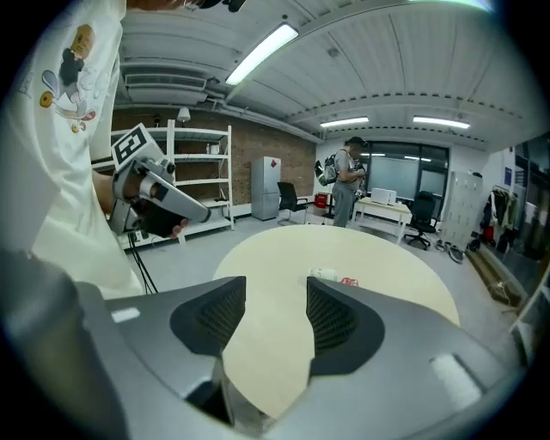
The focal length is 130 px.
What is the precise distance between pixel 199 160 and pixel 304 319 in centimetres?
279.0

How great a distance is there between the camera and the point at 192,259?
5.078 feet

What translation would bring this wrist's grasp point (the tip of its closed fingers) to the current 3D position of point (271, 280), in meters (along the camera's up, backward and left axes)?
(-0.171, -0.315, 0.012)

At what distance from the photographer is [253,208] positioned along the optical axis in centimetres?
332.6

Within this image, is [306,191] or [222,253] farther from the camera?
[306,191]

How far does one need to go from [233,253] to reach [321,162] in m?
5.225

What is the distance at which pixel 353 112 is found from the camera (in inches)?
99.08

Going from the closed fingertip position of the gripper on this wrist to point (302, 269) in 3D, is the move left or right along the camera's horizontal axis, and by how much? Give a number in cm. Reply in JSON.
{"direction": "right", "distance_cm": 10.7}

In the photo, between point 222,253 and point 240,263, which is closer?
point 240,263

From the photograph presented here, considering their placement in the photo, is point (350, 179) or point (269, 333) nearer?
point (269, 333)

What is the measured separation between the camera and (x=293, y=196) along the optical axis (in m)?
2.573

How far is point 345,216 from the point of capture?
5.780ft

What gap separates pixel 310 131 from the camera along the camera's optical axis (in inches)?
167.52

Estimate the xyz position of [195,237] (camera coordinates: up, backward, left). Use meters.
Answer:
(-0.399, -2.146, 1.490)

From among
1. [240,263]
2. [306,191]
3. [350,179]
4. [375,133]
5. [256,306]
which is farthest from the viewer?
[306,191]

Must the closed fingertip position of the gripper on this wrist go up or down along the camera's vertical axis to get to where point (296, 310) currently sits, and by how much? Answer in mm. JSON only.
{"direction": "down", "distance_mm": 209}

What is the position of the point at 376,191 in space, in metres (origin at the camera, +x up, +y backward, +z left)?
(0.452, -2.009, -1.831)

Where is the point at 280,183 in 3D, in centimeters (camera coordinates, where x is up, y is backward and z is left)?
(67.6, -264.7, -8.3)

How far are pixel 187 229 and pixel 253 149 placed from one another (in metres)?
2.444

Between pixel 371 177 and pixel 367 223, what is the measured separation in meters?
1.847

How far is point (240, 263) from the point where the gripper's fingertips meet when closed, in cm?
44.1

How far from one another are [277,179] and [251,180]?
2.165 ft

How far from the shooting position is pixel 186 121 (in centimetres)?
192.8

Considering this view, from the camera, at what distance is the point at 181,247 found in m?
1.808

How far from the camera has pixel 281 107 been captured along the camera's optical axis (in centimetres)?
275.0

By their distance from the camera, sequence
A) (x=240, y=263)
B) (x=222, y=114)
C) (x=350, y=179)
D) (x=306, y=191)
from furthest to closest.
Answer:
(x=306, y=191) → (x=222, y=114) → (x=350, y=179) → (x=240, y=263)

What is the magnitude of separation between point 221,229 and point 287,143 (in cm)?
321.1
